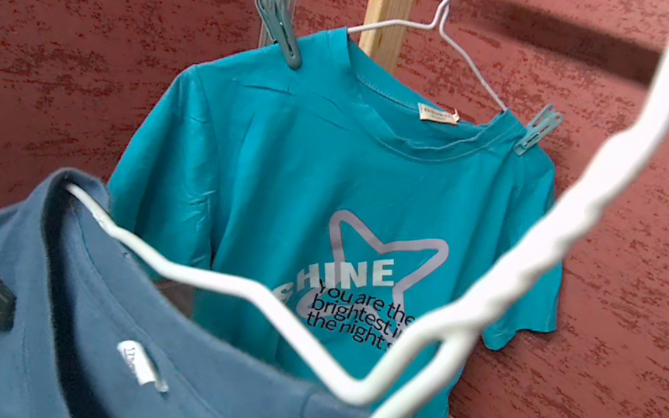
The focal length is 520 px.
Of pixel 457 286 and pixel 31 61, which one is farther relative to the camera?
pixel 31 61

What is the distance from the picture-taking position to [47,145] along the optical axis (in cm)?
74.9

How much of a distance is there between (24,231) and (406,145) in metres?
0.339

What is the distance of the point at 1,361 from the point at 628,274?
554 millimetres

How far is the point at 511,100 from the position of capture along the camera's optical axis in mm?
623

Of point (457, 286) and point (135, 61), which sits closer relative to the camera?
point (457, 286)

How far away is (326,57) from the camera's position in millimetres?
461

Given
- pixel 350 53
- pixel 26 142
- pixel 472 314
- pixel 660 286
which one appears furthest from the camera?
pixel 26 142

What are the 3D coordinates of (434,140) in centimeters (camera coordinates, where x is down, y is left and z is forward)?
(-6.0, -9.9, 51.1)

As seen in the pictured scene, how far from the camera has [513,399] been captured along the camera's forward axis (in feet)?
2.130

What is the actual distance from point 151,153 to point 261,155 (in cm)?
8.7

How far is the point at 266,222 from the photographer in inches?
20.19

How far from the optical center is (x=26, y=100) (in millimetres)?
714

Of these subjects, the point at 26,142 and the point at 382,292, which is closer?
the point at 382,292

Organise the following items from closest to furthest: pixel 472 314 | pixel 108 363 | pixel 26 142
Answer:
1. pixel 472 314
2. pixel 108 363
3. pixel 26 142

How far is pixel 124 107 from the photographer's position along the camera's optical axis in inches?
31.36

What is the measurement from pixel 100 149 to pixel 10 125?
112 mm

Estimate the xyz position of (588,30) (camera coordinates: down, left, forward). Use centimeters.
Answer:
(-17.5, -27.3, 55.5)

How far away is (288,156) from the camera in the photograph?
19.30 inches

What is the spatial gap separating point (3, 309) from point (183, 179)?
0.843ft

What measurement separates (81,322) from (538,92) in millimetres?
544

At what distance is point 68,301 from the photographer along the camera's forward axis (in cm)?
20.4

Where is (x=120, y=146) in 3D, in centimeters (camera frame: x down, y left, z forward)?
(-7.7, 30.0, 81.5)
